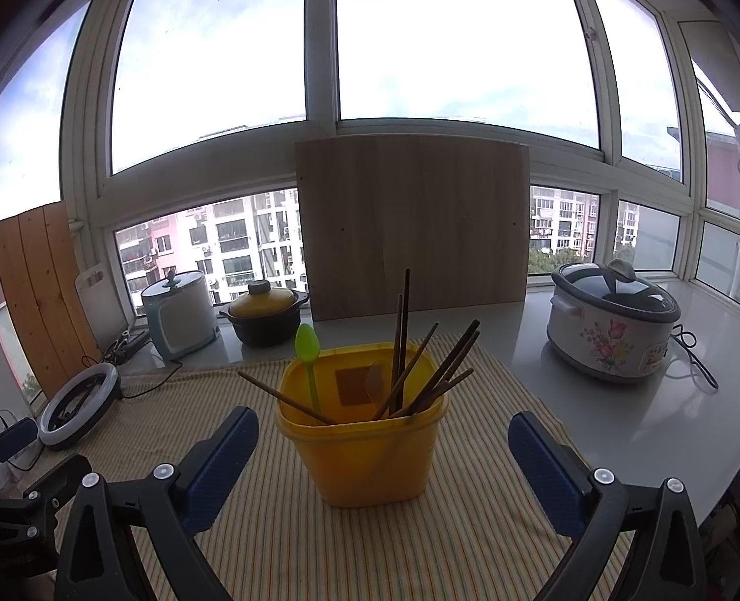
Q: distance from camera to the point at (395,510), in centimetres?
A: Around 25.8cm.
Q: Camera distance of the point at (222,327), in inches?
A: Depth: 27.5in.
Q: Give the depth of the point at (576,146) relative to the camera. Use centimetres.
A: Looks like 68.9cm.
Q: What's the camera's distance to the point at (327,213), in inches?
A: 24.8in from the camera.
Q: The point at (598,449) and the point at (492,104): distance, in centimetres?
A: Estimated: 83.0cm.
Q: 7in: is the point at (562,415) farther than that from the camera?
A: Yes
